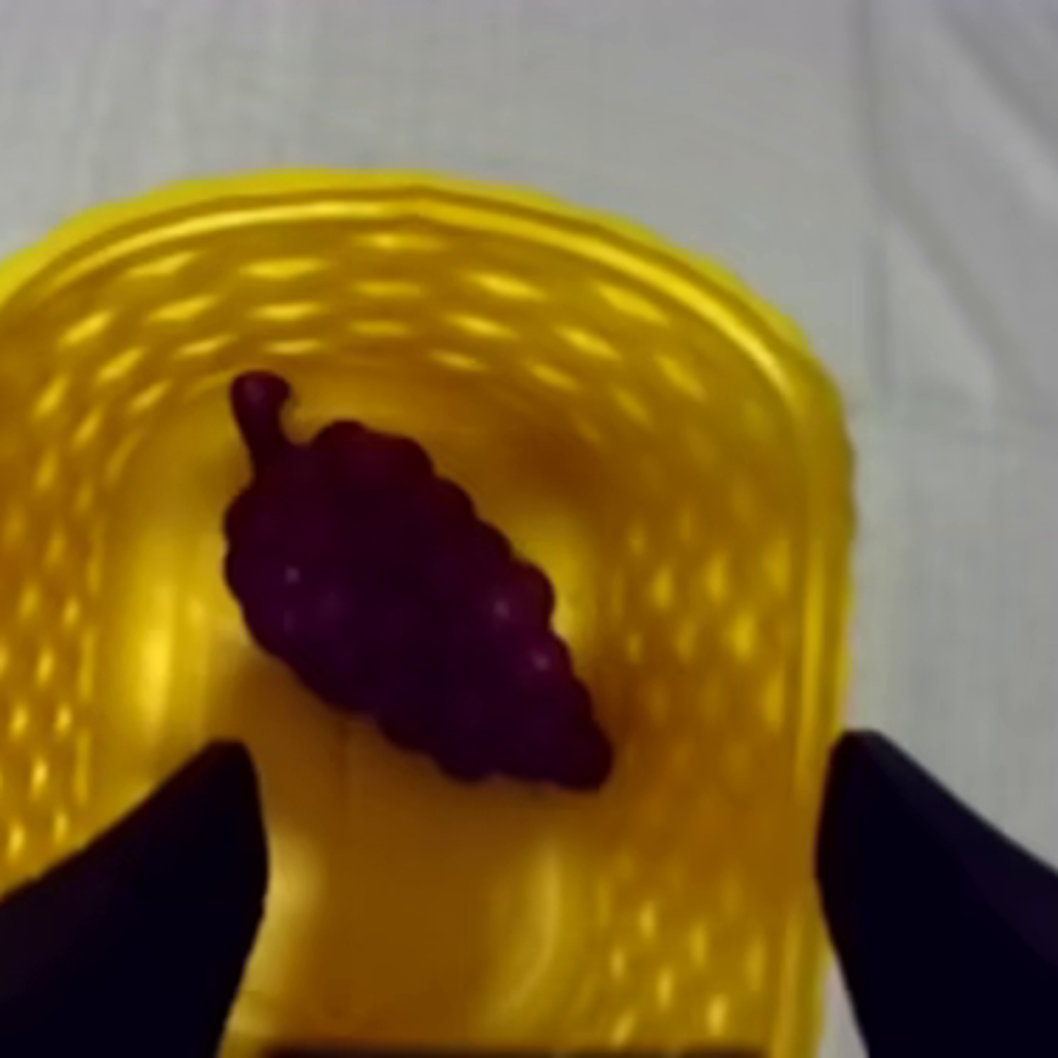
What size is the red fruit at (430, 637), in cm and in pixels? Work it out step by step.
Actual size: about 11.6 cm
Endpoints: (253, 460), (582, 788)
Apparent size = sqrt((582 - 253)^2 + (788 - 460)^2) = 465 px
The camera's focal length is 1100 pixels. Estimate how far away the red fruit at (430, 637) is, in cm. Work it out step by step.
Depth = focal length * actual size / apparent size = 1100 * 11.6 / 465 = 27.4 cm
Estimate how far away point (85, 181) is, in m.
0.289
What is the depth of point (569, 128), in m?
0.321
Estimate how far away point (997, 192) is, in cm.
35.0
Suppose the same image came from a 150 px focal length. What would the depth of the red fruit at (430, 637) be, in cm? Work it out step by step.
Depth = focal length * actual size / apparent size = 150 * 11.6 / 465 = 3.7 cm
